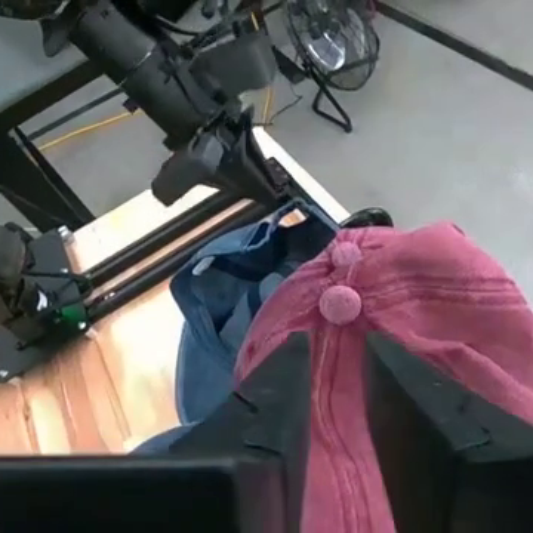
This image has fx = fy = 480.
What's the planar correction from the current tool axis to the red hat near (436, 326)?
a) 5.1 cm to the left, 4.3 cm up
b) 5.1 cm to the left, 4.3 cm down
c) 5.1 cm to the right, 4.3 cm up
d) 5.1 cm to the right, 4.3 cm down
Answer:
d)
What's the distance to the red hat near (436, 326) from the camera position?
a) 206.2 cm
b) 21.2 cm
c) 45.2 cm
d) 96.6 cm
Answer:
b)
